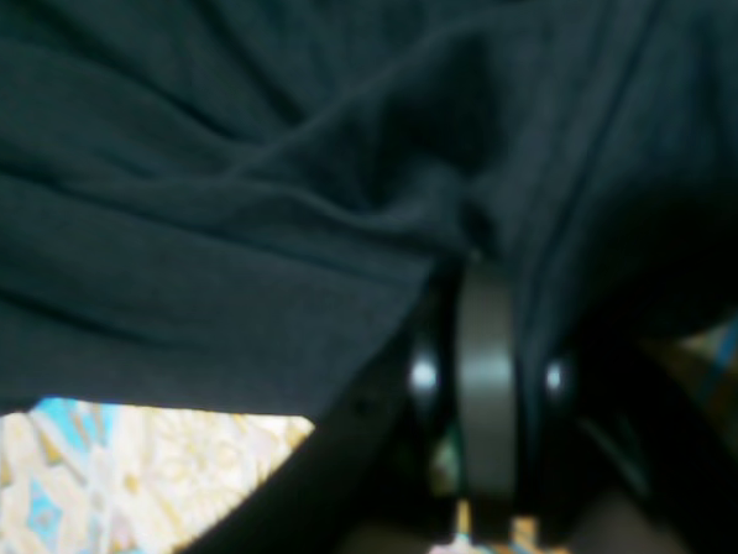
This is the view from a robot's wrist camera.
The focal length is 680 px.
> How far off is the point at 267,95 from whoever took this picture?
~175 mm
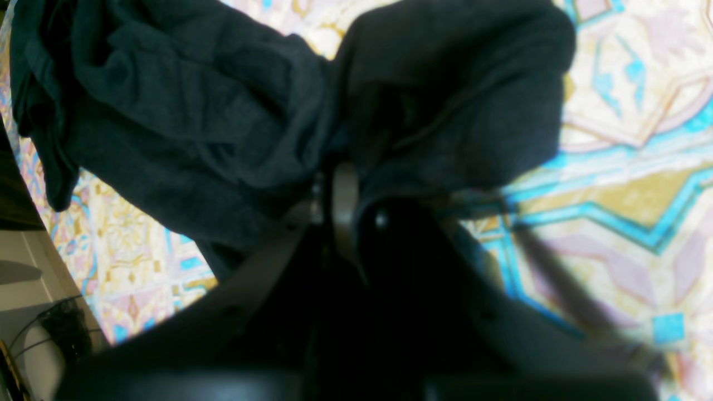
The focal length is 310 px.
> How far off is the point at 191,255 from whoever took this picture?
~176 mm
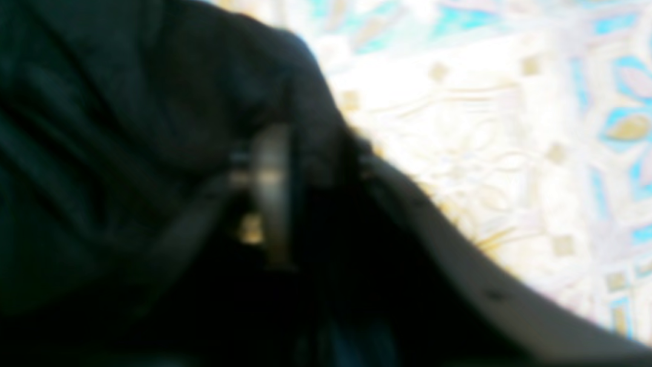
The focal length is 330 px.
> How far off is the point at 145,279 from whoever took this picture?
~58 mm
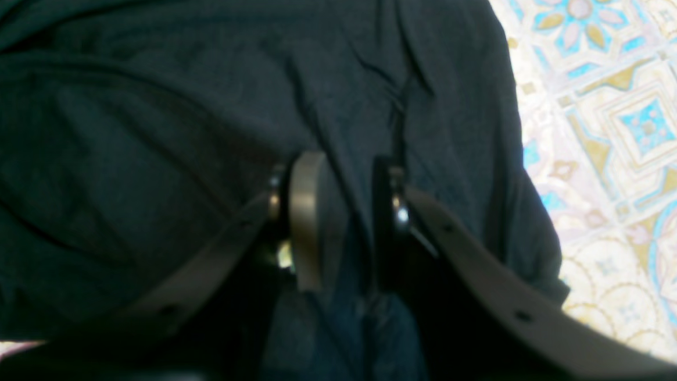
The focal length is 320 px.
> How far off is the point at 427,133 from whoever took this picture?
~200 mm
